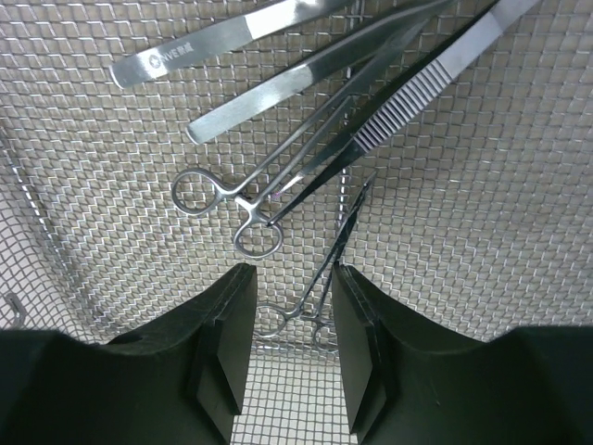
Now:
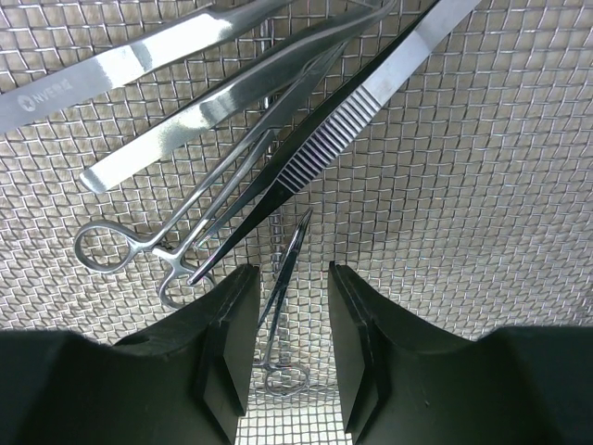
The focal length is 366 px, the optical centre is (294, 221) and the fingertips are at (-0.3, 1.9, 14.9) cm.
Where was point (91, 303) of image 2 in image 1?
[175, 244]
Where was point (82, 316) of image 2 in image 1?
[166, 255]
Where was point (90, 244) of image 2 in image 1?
[183, 189]
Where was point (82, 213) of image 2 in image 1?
[181, 161]
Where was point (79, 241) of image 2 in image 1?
[175, 186]
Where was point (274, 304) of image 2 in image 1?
[332, 260]
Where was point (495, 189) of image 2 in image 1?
[552, 167]
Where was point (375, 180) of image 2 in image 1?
[438, 150]
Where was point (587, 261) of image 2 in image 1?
out of view
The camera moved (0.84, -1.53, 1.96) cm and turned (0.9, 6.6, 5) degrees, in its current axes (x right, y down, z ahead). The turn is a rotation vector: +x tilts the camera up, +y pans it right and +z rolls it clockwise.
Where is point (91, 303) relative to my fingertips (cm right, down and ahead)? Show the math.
Match in image 1: (175, 244)
Lens distortion: small
Corrected for the turn = (175, 244) rotated by (-0.9, -6.6, -5) degrees = (129, 264)
Disparity in y = 264 - 303 = -39 px
Pixels from centre = 264 - 221 = 43 px
Depth = (focal length * move down - pixels from centre * move ahead) / disparity = (366 * (-1.53) - 43 * 1.96) / (-39) = (-559.98 - 84.28) / (-39) = -644.26 / (-39) = 16.5 cm
Right of the camera: about -9.3 cm
Down from the camera: about 3.8 cm
From the fingertips = (right, down, depth) - fingertips = (-9.3, 3.8, 16.5) - (-0.3, 1.9, 14.9) = (-9.0, 1.9, 1.6) cm
Between the fingers? no
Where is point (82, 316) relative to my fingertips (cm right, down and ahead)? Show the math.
Match in image 1: (166, 255)
Lens distortion: small
Corrected for the turn = (166, 255) rotated by (-0.9, -6.6, -5) degrees = (120, 276)
Disparity in y = 276 - 316 = -40 px
Pixels from centre = 276 - 221 = 55 px
Depth = (focal length * move down - pixels from centre * move ahead) / disparity = (366 * (-1.53) - 55 * 1.96) / (-40) = (-559.98 - 107.8) / (-40) = -667.78 / (-40) = 16.7 cm
Right of the camera = (x - centre x) * depth / focal length = (82 - 294) * 16.7 / 366 = -9.7 cm
Down from the camera = (y - centre y) * depth / focal length = (316 - 221) * 16.7 / 366 = 4.3 cm
From the fingertips = (right, down, depth) - fingertips = (-9.7, 4.3, 16.7) - (-0.3, 1.9, 14.9) = (-9.4, 2.4, 1.8) cm
Between the fingers? no
